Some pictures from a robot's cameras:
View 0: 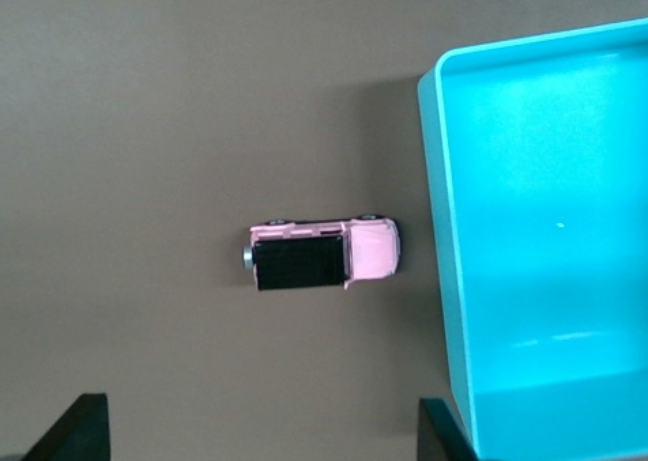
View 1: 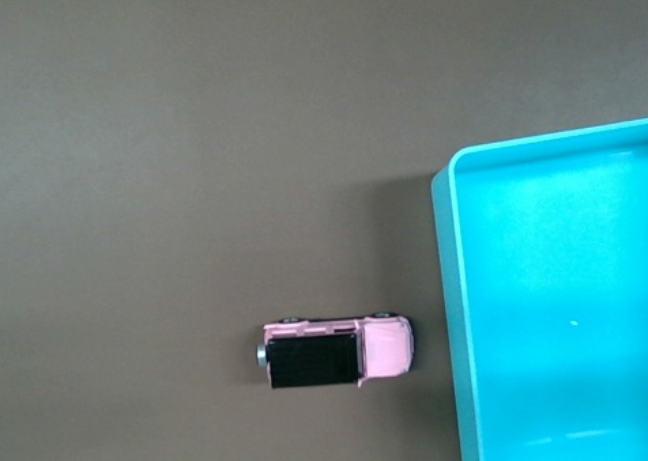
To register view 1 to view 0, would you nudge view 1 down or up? up
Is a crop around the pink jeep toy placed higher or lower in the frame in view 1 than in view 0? lower
